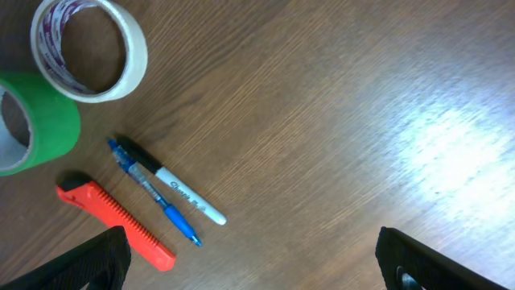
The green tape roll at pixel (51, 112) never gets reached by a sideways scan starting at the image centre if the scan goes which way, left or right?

right

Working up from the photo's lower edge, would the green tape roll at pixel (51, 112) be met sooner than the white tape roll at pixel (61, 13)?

yes

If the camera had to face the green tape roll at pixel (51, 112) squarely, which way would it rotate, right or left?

left

